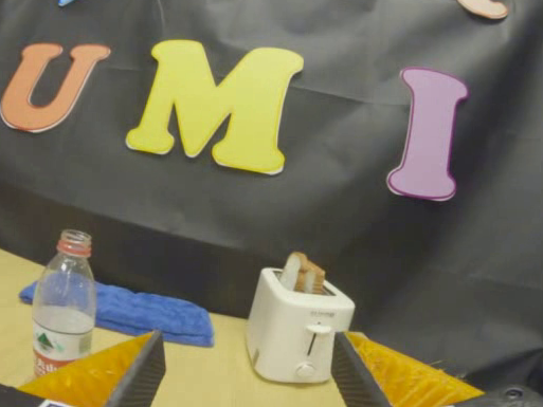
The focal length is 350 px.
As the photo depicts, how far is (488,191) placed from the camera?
0.604 meters

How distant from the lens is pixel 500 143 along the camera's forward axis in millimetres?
592

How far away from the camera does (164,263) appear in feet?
2.296

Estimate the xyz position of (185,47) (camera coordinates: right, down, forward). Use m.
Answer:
(-0.202, -0.422, 0.709)

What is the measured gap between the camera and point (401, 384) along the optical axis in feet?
0.326

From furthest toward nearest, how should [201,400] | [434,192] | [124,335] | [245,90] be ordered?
[245,90]
[434,192]
[124,335]
[201,400]

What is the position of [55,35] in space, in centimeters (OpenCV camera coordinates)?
(-65.3, -57.4, 74.9)

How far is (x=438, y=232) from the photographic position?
0.641 m

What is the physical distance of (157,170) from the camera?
2.308 feet

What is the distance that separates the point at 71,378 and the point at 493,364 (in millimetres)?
769

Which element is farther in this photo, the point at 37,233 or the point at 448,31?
the point at 37,233

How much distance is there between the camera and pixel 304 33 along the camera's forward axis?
69.3 cm

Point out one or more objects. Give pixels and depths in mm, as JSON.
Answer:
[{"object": "white toaster", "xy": [300, 325], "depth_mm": 456}, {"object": "bottle", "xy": [61, 299], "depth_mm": 250}]

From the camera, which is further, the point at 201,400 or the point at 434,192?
the point at 434,192

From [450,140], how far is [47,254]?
3.170 ft

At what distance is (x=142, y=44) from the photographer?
0.728 m

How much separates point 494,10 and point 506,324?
84.3cm

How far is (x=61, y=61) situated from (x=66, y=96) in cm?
14.7
